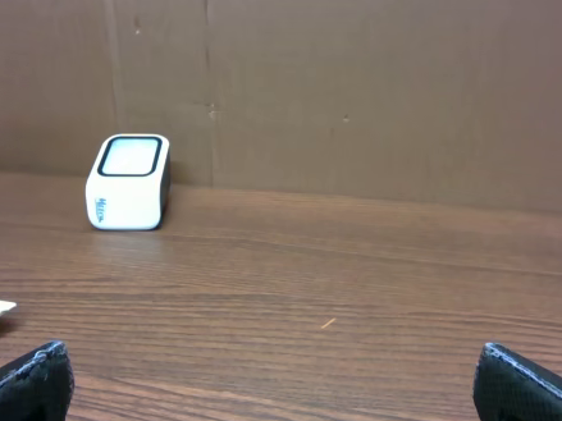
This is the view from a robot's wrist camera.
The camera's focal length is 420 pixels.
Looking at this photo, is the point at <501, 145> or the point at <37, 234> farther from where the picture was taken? point at <501, 145>
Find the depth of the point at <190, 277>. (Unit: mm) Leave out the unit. 436
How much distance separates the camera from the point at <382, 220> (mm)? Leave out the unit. 567
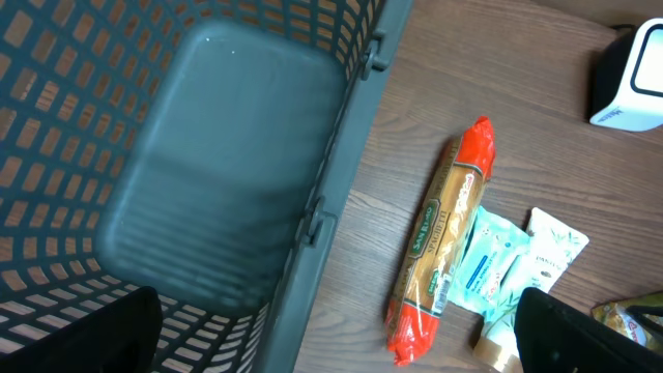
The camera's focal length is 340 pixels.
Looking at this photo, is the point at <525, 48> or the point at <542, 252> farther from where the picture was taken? point at <525, 48>
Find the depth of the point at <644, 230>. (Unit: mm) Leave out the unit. 471
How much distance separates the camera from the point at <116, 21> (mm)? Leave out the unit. 311
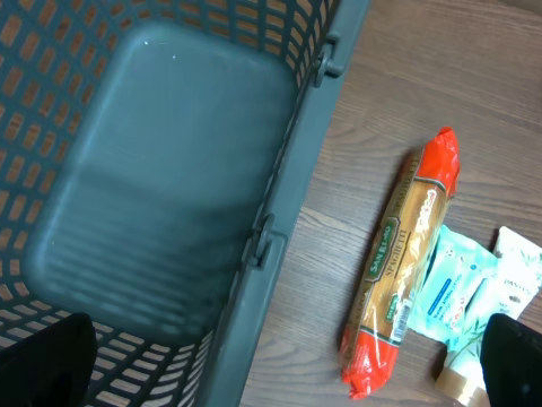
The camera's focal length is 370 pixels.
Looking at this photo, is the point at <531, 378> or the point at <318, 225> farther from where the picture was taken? point at <318, 225>
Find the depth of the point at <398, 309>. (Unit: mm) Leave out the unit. 380
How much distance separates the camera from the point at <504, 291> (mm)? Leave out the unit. 408
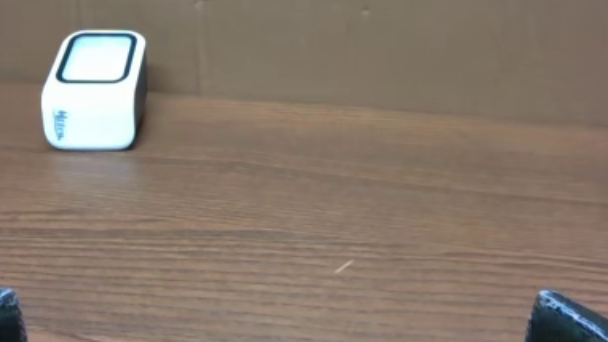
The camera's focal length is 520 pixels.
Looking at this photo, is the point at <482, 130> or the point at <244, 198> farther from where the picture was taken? point at <482, 130>
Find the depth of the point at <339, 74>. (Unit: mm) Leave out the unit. 622
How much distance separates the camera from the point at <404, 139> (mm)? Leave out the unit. 571
